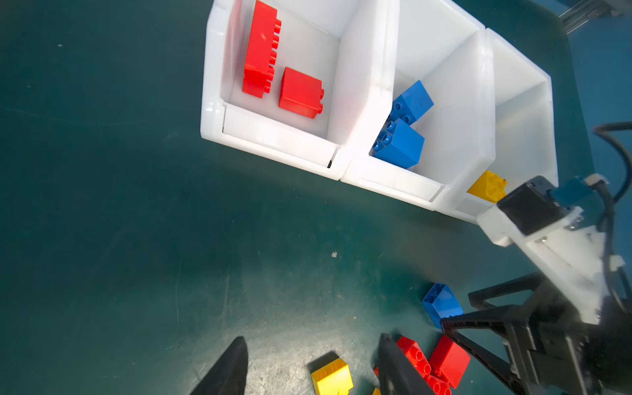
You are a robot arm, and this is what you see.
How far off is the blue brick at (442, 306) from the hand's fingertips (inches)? 8.2 in
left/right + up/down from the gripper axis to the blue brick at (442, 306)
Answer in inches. right: 5.5 in and down: 4.4 in
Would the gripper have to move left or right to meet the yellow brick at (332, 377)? right
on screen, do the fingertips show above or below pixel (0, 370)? above
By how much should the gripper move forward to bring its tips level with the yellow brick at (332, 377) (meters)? 0.044 m
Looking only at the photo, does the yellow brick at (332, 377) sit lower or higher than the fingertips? lower
